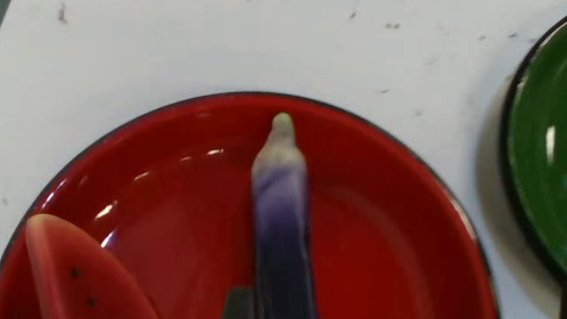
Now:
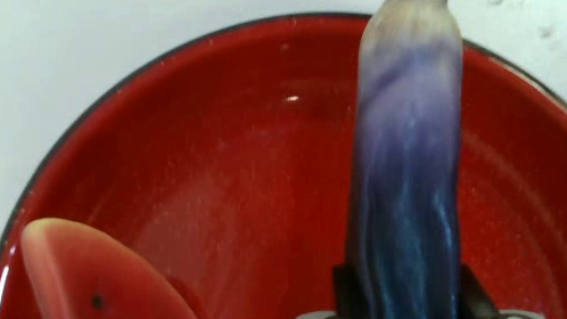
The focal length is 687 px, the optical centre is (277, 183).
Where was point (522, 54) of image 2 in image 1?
[401, 127]
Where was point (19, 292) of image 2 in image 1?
[20, 278]
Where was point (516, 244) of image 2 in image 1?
[388, 260]
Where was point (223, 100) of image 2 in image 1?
[181, 152]
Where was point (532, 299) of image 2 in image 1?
[398, 299]
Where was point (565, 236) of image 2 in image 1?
[420, 252]
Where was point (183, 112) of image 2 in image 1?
[151, 159]
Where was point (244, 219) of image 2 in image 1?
[191, 239]
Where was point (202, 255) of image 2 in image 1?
[158, 264]
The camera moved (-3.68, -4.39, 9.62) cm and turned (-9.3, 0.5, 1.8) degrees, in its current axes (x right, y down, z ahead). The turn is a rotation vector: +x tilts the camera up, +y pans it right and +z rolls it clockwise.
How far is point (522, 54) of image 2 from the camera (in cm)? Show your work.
In image 1: (401, 127)
Lens distortion: small
Without the rotation = (401, 127) rotated by (9.3, -0.5, -1.8) degrees = (394, 8)
Disparity in x = 394 − 522 = -128 px
Pixels from centre = 394 − 277 = 117 px
Depth = (focal length × move right − pixels from centre × move ahead) ÷ disparity = (687 × (-3.68) − 117 × 9.62) ÷ (-128) = (-2528.16 − 1125.54) ÷ (-128) = -3653.7 ÷ (-128) = 28.5 cm
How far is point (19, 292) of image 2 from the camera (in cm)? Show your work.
In image 1: (20, 278)
Lens distortion: small
Without the rotation = (20, 278) rotated by (9.3, -0.5, -1.8) degrees = (17, 174)
Disparity in y = 174 − 292 = -118 px
Pixels from centre = 174 − 183 = -9 px
Depth = (focal length × move down − pixels from centre × move ahead) ÷ disparity = (687 × (-4.39) − (-9) × 9.62) ÷ (-118) = (-3015.93 − (-86.58)) ÷ (-118) = -2929.35 ÷ (-118) = 24.8 cm
